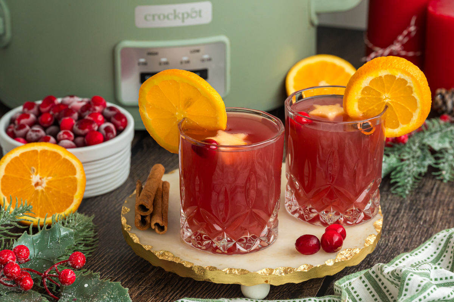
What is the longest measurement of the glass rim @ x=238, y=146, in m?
0.082 m
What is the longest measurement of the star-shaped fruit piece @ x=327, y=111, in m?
0.029 m
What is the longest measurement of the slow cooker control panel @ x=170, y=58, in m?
0.121 m
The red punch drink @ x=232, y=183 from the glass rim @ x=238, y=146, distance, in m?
0.032 m
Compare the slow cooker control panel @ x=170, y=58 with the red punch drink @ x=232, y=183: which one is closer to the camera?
the red punch drink
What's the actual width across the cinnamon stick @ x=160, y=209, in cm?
1.3 cm
